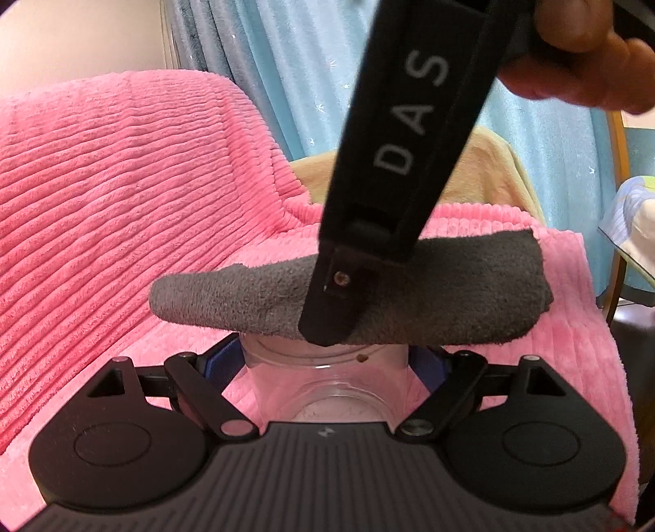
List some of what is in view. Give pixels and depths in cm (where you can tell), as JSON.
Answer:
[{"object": "clear plastic container", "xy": [328, 381]}, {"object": "grey cloth", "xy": [450, 299]}, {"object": "tan cushion", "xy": [491, 176], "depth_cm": 49.0}, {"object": "pink blanket", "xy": [123, 205], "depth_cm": 28.9}]

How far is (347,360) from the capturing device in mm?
109

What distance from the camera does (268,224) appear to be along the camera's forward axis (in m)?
0.610

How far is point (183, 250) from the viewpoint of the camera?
385 mm

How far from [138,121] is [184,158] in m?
0.095

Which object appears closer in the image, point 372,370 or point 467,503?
point 467,503

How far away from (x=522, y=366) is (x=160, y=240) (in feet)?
1.282

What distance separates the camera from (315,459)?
5.3 cm

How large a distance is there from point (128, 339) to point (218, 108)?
412 millimetres

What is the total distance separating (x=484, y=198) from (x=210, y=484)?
23.41 inches

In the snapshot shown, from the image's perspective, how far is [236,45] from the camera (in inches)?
18.02

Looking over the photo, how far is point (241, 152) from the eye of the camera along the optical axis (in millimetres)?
530

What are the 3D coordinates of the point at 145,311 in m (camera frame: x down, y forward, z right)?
(0.046, 0.320, -0.225)

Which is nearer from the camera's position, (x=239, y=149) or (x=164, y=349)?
(x=164, y=349)

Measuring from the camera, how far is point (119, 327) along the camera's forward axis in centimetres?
28.1

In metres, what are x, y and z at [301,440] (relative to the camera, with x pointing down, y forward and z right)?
(0.036, 0.058, -0.007)

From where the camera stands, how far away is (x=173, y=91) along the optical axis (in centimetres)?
36.7

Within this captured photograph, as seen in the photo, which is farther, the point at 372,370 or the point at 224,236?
the point at 224,236
